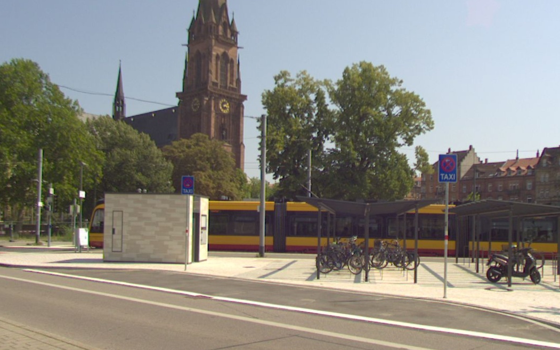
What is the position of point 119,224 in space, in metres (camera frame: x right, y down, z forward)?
(-6.66, 2.01, 22.33)

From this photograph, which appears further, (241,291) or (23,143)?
(23,143)

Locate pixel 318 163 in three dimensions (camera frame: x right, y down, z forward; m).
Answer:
(4.23, -1.17, 58.35)

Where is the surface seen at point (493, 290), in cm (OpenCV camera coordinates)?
(602, 316, 1452)

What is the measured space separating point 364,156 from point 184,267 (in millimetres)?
42589

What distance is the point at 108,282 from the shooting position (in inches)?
591

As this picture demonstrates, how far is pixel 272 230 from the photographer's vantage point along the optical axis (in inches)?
1298

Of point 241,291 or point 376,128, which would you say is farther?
point 376,128

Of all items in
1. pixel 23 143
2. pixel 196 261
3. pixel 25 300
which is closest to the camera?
pixel 25 300

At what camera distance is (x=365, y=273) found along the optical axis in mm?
19372

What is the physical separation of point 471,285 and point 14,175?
57033 mm

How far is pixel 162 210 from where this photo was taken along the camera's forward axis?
870 inches

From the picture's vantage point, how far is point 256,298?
11721mm

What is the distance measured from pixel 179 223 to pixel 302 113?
4779 cm

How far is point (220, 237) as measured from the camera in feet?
110

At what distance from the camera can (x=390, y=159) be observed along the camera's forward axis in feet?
203

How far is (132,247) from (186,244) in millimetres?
2296

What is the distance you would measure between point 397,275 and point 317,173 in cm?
4023

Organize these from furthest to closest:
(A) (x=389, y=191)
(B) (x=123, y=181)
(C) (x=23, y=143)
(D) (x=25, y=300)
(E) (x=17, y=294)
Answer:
(B) (x=123, y=181) > (C) (x=23, y=143) > (A) (x=389, y=191) > (E) (x=17, y=294) > (D) (x=25, y=300)

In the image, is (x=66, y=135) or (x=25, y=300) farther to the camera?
(x=66, y=135)

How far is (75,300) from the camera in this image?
10837 millimetres

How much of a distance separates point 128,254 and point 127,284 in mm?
7961

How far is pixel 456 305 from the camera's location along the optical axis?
1042cm
